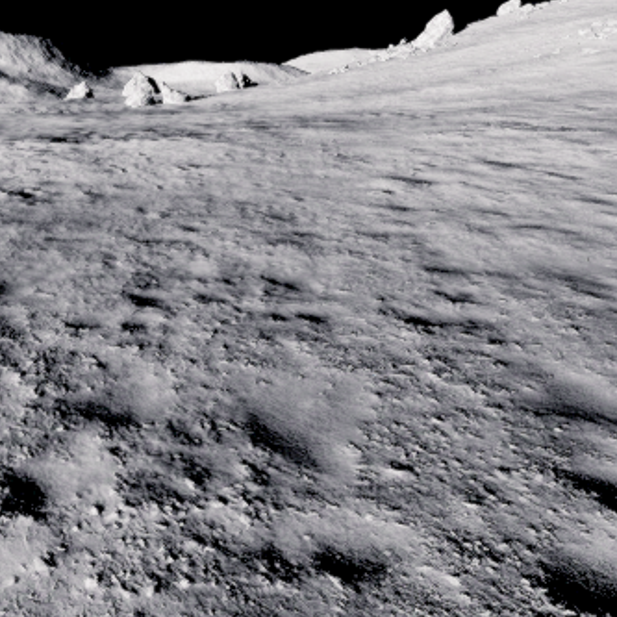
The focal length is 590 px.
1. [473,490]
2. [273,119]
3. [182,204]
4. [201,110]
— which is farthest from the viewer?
[201,110]

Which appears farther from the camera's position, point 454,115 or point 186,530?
point 454,115

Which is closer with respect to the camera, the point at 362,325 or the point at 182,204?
the point at 362,325

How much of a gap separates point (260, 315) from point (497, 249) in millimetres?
4702

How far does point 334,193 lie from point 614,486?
11.1 m

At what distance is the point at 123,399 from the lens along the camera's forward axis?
529 cm

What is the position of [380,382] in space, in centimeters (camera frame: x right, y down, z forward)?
(67, 72, 572)

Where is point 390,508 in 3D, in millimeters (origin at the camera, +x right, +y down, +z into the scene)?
(534, 1352, 3977)

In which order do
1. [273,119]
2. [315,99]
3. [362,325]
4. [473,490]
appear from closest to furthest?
1. [473,490]
2. [362,325]
3. [273,119]
4. [315,99]

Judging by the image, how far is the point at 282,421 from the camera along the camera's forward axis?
197 inches

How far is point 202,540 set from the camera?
142 inches

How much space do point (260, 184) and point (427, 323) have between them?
9.75m

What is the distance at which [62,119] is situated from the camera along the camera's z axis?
48.2 m

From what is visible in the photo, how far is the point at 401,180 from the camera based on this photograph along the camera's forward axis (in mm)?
15643

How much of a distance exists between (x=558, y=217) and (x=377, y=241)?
3.82m

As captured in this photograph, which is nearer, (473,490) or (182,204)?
(473,490)

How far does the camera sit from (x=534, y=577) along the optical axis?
345cm

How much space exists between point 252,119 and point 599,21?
96.6 feet

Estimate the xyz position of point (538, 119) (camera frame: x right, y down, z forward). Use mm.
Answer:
(8891, -7355, 24702)

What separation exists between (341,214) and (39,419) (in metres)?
8.72

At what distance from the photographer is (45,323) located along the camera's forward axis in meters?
7.03

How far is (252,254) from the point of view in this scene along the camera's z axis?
32.6 feet

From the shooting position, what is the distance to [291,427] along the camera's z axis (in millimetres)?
4916
